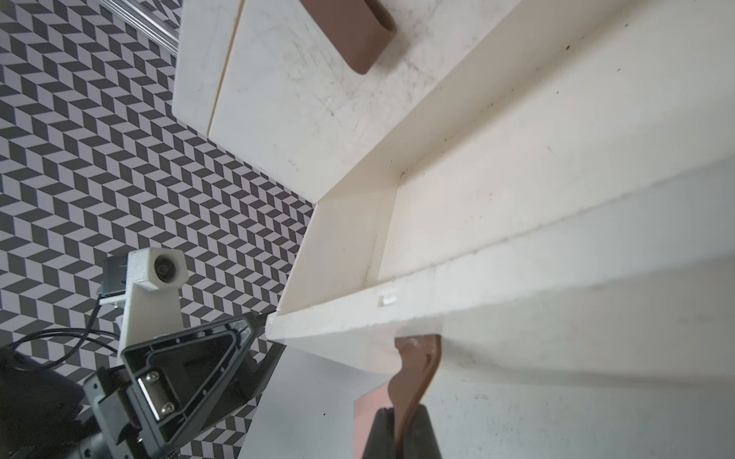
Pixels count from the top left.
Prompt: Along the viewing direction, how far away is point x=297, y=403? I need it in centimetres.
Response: ~37.9 centimetres

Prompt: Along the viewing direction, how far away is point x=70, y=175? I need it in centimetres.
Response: ~48.6 centimetres

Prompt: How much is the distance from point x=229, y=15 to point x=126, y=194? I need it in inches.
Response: ~21.0 inches

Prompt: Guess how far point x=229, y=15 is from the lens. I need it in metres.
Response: ~0.132 metres

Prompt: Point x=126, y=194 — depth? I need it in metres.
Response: ~0.523 metres

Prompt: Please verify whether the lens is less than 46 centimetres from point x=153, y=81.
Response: no

